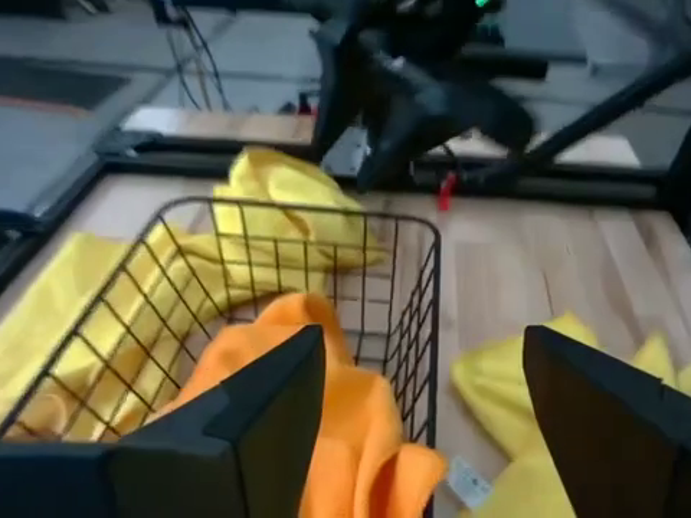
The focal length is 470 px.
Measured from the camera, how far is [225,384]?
75 mm

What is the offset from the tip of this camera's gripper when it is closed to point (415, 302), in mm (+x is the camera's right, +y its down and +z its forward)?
(50, 23, 345)

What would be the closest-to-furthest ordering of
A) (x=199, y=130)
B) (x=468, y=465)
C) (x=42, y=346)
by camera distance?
1. (x=468, y=465)
2. (x=42, y=346)
3. (x=199, y=130)

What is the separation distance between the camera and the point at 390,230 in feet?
1.753

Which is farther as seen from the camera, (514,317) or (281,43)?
(281,43)

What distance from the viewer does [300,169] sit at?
1.747 feet

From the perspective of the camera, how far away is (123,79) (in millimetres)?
2772

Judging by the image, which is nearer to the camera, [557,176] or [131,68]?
[557,176]

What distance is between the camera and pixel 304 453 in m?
0.088

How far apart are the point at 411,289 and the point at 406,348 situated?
0.072 m

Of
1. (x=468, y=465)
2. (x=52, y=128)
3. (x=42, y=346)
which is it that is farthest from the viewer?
(x=52, y=128)

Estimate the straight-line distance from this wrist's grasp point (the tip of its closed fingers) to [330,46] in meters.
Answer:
0.239

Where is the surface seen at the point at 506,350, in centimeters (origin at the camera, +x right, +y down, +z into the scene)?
(14.4, 8.2, 40.7)

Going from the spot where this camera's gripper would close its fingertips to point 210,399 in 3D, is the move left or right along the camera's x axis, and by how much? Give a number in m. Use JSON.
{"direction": "left", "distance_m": 0.039}

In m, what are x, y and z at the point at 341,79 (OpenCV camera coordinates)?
(-0.002, -0.115, 0.300)

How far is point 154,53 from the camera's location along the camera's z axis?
304.3 centimetres

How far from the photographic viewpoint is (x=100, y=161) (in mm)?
619

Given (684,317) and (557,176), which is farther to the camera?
(557,176)

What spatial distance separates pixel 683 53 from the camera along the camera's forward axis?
1.429 feet

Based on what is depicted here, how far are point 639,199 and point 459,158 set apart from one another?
0.229m

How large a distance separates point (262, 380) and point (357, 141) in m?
0.573

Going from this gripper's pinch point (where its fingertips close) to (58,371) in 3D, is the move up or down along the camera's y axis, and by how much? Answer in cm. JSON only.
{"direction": "down", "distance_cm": 6.7}

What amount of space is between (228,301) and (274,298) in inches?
1.70

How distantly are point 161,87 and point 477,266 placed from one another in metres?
2.690

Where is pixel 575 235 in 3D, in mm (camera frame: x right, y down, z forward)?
(268, -28, 523)

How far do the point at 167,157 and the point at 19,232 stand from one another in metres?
0.187

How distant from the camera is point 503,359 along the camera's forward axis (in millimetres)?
398
